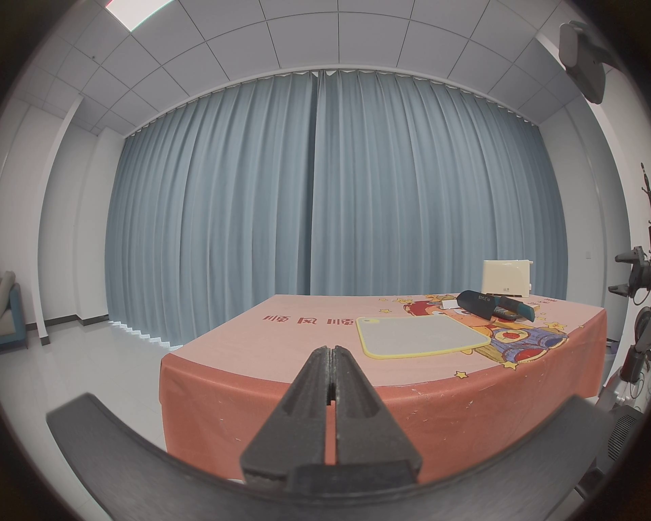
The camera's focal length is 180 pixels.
[request] distance from camera to the surface at (253,157)?
[reply] About 1.28m
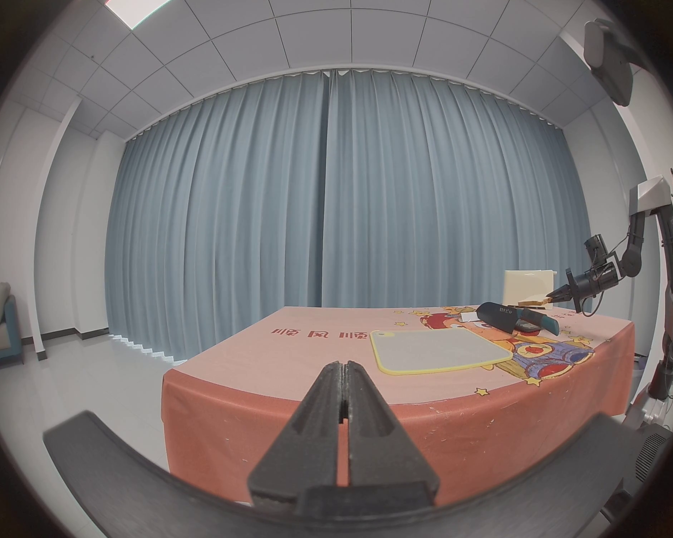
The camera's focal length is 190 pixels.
[request] distance from camera to the surface at (408,333)?
[reply] About 0.41m
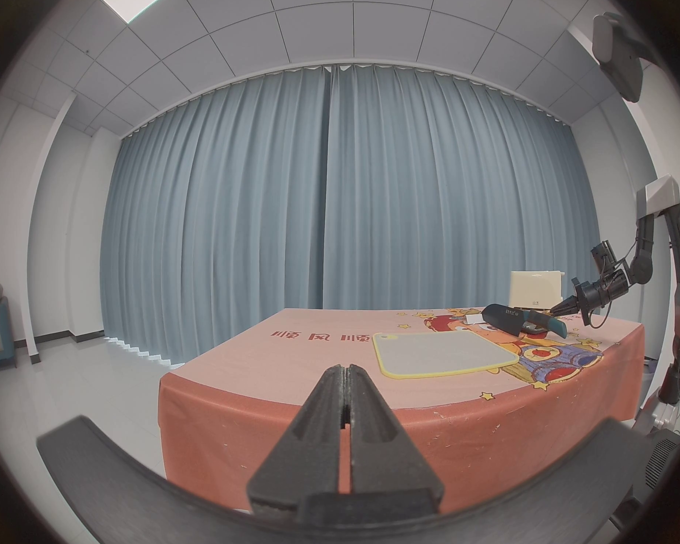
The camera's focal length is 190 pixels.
[request] distance from camera to the surface at (232,175)?
[reply] About 1.28m
